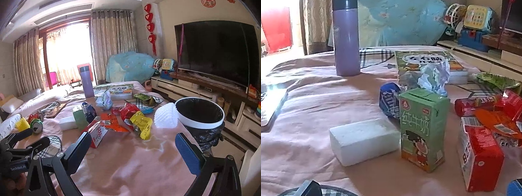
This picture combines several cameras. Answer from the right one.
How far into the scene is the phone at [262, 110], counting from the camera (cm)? 41.1 centimetres
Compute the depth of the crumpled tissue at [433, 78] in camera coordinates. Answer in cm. 42.8 centimetres
